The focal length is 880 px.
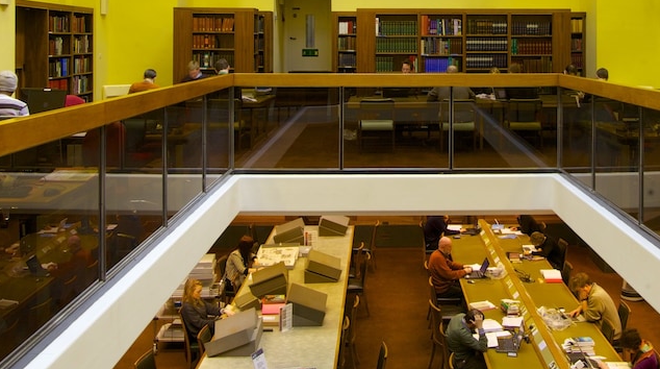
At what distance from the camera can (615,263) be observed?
17.6 feet

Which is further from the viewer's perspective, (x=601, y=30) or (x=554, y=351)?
(x=601, y=30)

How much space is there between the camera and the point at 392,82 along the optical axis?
723 cm

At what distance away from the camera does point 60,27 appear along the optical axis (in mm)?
11975

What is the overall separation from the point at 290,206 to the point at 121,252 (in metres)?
3.12

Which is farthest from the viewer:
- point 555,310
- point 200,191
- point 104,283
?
point 555,310

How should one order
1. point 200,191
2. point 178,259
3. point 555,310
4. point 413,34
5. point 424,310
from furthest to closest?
1. point 413,34
2. point 424,310
3. point 555,310
4. point 200,191
5. point 178,259

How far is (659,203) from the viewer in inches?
187

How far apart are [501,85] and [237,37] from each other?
275 inches

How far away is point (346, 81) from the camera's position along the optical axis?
23.5 ft

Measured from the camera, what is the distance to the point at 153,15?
13.7 metres

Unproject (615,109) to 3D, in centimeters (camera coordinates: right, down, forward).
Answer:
(185, -48, 556)

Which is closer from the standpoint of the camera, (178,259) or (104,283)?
(104,283)

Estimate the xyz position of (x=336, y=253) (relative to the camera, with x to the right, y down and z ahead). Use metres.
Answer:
(0.09, 0.88, 11.10)

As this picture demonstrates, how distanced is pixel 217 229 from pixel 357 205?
142 cm

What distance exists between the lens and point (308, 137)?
7.35 metres

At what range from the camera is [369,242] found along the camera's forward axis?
14.4 m

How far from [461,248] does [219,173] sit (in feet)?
18.1

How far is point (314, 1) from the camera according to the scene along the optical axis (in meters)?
15.4

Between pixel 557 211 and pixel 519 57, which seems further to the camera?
pixel 519 57

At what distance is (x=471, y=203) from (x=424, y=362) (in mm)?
2955

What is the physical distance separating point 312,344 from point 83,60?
271 inches

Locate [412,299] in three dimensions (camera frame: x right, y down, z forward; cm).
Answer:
(113, 157, 1189)
